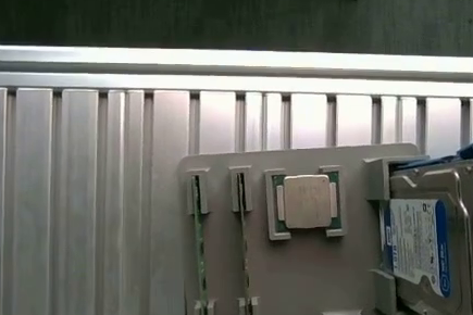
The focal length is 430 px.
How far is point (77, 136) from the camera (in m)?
0.37
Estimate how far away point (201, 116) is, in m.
0.37
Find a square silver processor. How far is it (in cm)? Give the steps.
Pixel: (308, 198)
Endpoints: (308, 174), (310, 227)
Apparent size = sqrt((310 - 308)^2 + (227 - 174)^2) = 53 px
Real size: about 4.3 cm
Depth = focal length * real size / apparent size = 430 * 4.3 / 53 = 34.9 cm
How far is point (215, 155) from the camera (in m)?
0.37
